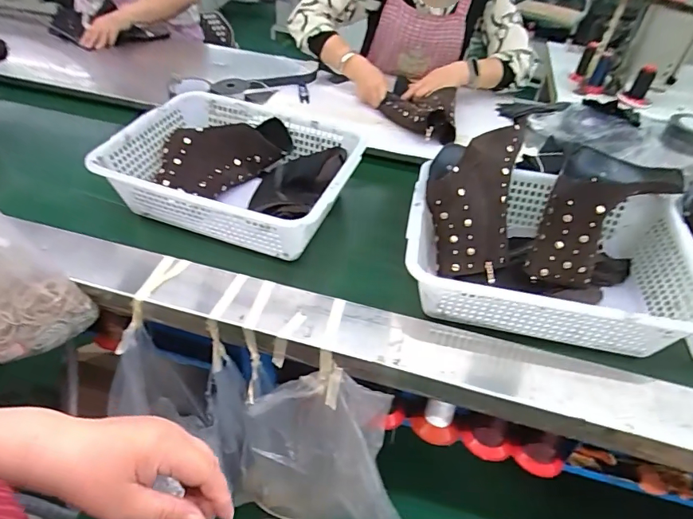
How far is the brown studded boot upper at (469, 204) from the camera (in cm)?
74.3
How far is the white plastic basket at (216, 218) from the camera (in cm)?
78.7
